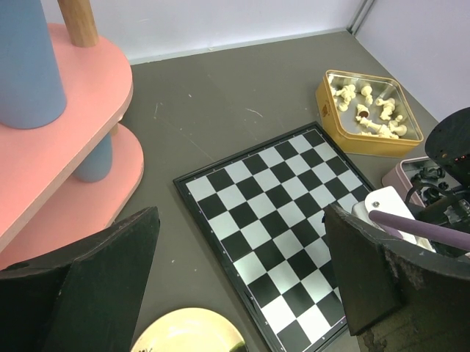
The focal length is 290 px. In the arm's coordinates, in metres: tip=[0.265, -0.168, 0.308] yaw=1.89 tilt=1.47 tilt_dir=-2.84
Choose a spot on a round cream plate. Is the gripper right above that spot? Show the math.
Round cream plate: at (188, 329)
Where the gripper would land: (202, 307)
Error right in the image: about -0.016 m
Error up in the image: about -0.026 m
Image right, in the arm's axes = (cos(yaw), sin(yaw)) = (cos(1.89), sin(1.89)) = (-0.314, 0.949)
Image up, in the arm's axes = (-sin(yaw), cos(yaw)) = (-0.949, -0.314)
Move = error right * image right + error up * image up = -0.016 * (-0.314, 0.949) + (-0.026) * (-0.949, -0.314) = (0.030, -0.007) m
New position = tip + move = (0.265, -0.168) + (0.030, -0.007) = (0.295, -0.175) m
Distance to move = sqrt(0.030^2 + (-0.007)^2) = 0.031 m
Lined up (within 0.02 m)? 0.031 >= 0.02, so no
